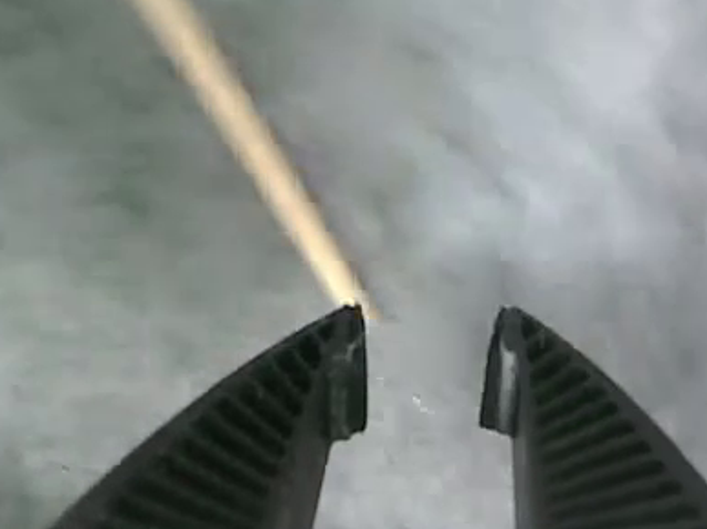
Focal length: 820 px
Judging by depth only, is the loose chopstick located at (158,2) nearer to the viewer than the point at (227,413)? No
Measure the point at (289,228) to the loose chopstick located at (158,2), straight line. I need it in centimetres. 5.2cm
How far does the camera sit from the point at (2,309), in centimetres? 18.7cm
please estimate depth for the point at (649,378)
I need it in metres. 0.188m
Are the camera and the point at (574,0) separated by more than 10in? No
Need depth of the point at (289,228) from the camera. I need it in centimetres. 17.8cm
